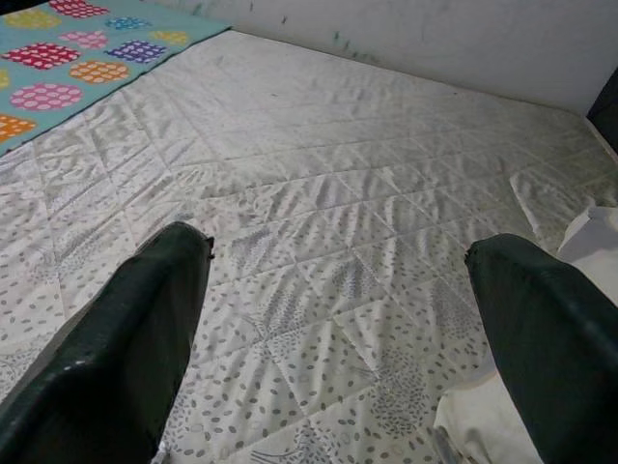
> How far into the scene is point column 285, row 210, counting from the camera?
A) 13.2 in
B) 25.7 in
B
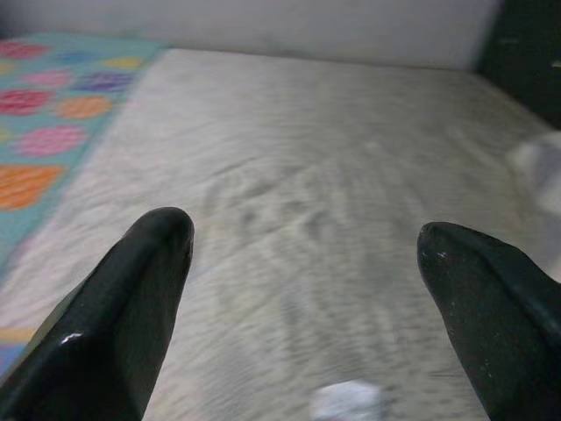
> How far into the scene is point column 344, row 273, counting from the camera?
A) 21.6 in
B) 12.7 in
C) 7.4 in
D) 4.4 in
A
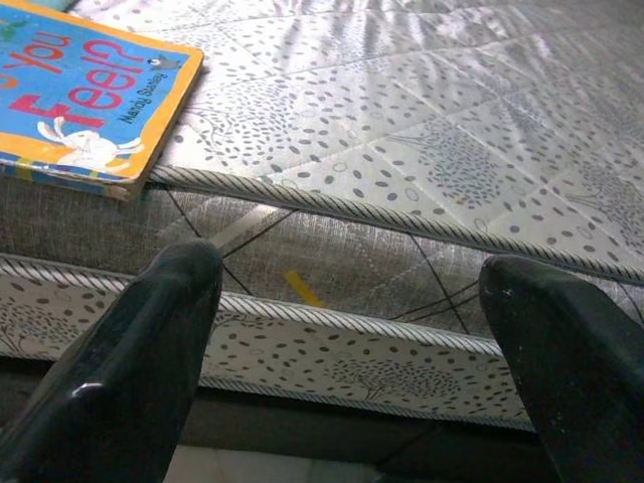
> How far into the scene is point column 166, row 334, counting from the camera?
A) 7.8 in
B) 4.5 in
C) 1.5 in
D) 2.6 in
D
